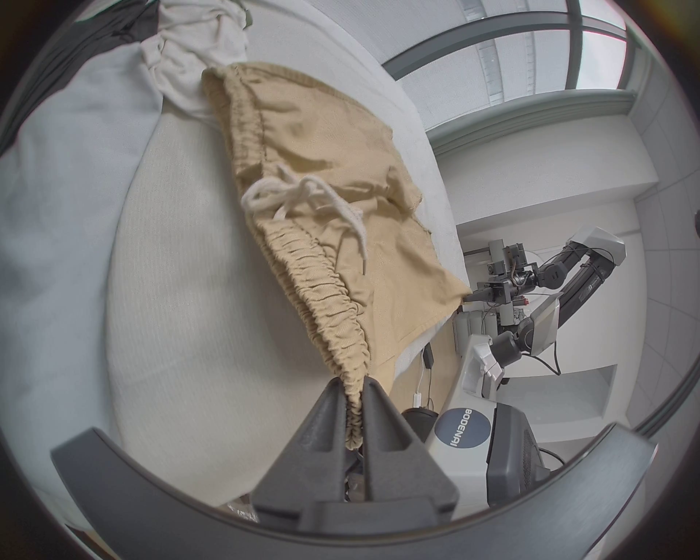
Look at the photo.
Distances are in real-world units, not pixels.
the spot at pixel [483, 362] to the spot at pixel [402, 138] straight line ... 67.8 cm
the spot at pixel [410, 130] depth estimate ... 61.1 cm
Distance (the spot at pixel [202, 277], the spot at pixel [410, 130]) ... 85.3 cm
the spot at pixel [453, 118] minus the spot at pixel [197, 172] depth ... 109.0 cm
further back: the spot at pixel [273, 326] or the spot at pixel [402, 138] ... The spot at pixel [402, 138]
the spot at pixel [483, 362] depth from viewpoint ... 37.4 cm
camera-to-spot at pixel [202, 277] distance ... 11.1 cm
